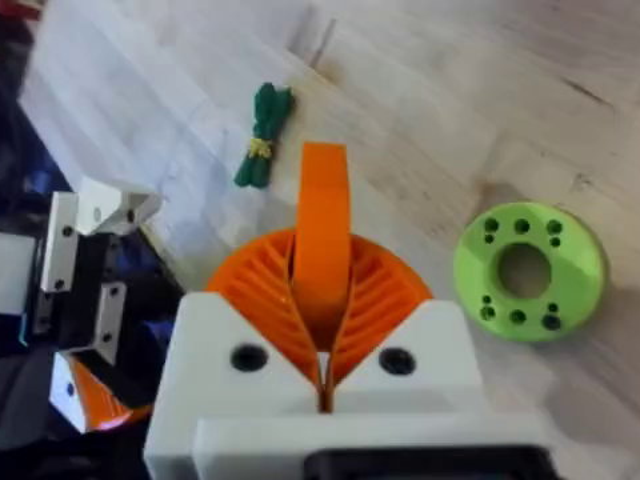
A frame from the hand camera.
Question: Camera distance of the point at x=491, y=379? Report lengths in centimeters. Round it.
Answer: 34 centimeters

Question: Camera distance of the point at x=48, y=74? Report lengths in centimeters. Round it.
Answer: 77 centimeters

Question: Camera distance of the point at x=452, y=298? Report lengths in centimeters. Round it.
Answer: 36 centimeters

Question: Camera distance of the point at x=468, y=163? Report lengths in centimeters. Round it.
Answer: 36 centimeters

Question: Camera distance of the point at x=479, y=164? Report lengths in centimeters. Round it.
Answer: 35 centimeters

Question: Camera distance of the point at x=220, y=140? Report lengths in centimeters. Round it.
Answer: 52 centimeters

